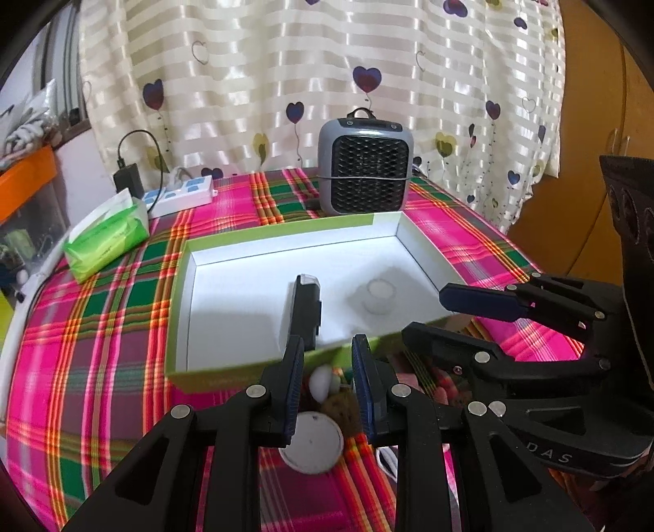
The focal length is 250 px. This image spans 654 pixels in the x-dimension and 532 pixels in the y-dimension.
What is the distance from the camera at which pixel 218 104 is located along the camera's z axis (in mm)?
351

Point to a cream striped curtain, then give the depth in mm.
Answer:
[286, 74], 340 mm

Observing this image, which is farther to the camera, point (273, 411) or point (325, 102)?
point (325, 102)

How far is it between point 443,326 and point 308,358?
0.108 m

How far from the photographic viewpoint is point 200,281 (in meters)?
0.231

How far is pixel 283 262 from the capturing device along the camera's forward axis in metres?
0.257

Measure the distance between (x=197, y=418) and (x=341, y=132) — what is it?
28.2cm

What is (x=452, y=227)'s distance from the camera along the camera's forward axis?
0.339 metres

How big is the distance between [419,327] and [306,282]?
0.104 m

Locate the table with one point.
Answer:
(82, 327)

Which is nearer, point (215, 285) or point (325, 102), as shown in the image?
point (215, 285)

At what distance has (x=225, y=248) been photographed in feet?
0.803

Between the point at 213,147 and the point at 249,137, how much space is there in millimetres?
73

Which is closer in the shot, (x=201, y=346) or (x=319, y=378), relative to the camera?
(x=319, y=378)

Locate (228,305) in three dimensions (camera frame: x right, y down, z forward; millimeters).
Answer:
(-88, 25, 212)

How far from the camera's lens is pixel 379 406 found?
73mm

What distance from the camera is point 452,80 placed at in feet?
1.387

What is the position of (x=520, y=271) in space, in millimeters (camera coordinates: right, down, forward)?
(264, -8, 269)

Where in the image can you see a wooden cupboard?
(593, 123)

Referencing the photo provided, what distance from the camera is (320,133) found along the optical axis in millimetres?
261
